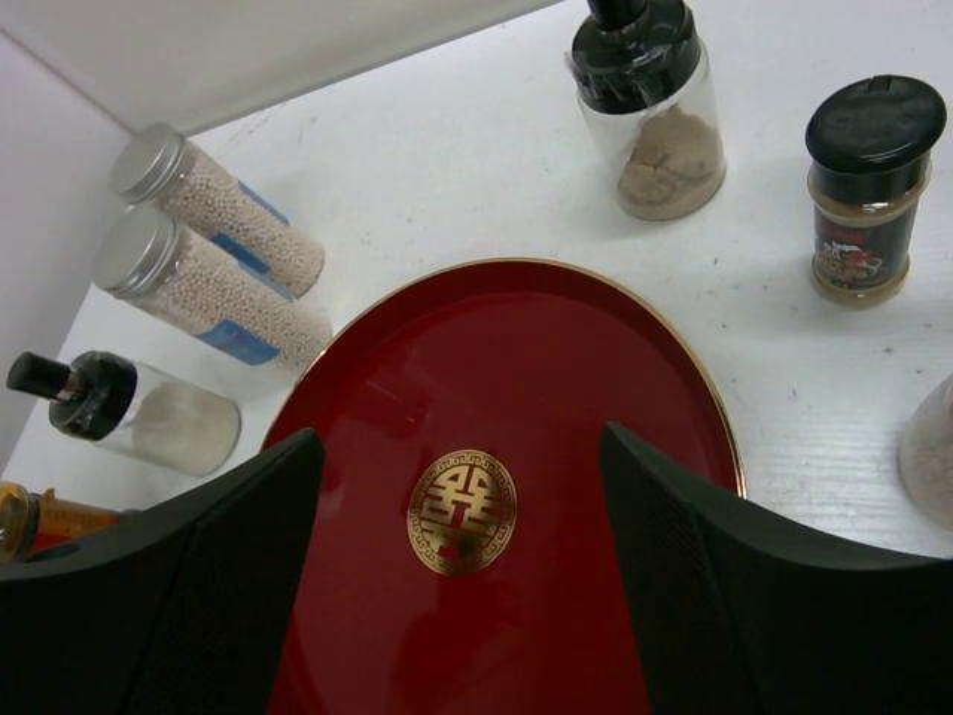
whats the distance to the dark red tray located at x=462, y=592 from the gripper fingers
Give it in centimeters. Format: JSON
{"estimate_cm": 19.2}
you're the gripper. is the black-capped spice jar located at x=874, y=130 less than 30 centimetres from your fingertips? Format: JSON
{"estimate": true}
